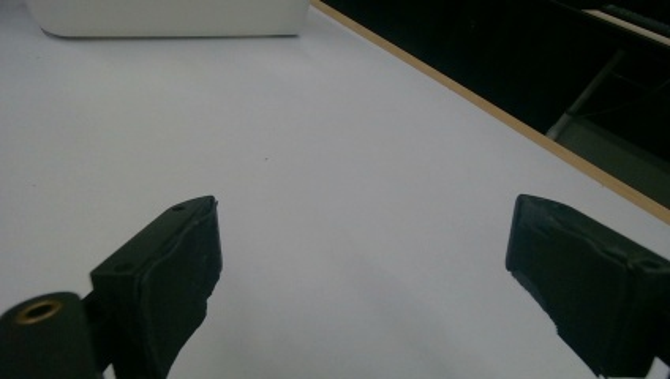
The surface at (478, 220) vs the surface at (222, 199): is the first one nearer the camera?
No.
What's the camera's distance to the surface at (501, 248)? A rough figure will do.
About 24 centimeters.
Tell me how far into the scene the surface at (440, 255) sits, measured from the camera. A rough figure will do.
About 22 centimeters.
